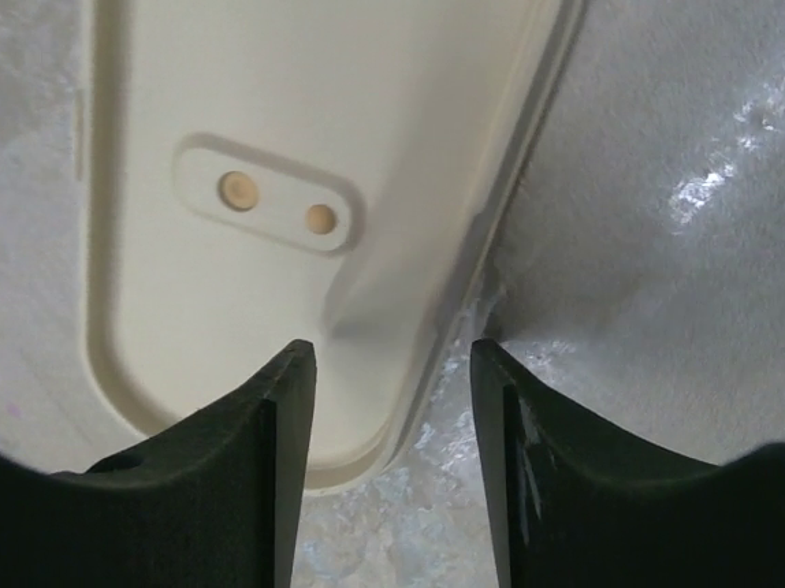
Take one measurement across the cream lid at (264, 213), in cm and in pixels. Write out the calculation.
True span ≈ 11.0 cm
Endpoints: (88, 213), (503, 213)
Span in the image = 503 - 88 = 415 px
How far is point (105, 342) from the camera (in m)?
0.177
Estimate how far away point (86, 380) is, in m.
0.196
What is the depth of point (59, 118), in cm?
15.6
